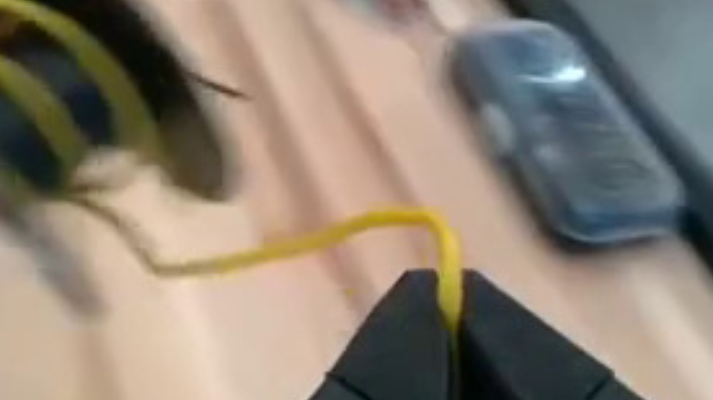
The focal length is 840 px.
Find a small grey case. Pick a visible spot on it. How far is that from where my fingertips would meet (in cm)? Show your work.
Where the fingertips would meet: pixel (445, 315), depth ≈ 10.9 cm
Small grey case: pixel (567, 132), depth ≈ 43.8 cm
Forward = object depth − fingertip depth = 43.8 − 10.9 = 32.9 cm
Right of the fingertips ≈ 9.5 cm
Down from the fingertips ≈ -4.0 cm
Total distance = √(forward² + right² + down²) = √(32.9² + 9.5² + (-4.0)²) = 34.5 cm
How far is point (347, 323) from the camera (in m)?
0.364
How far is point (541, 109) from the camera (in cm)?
44.6
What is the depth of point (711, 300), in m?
0.429
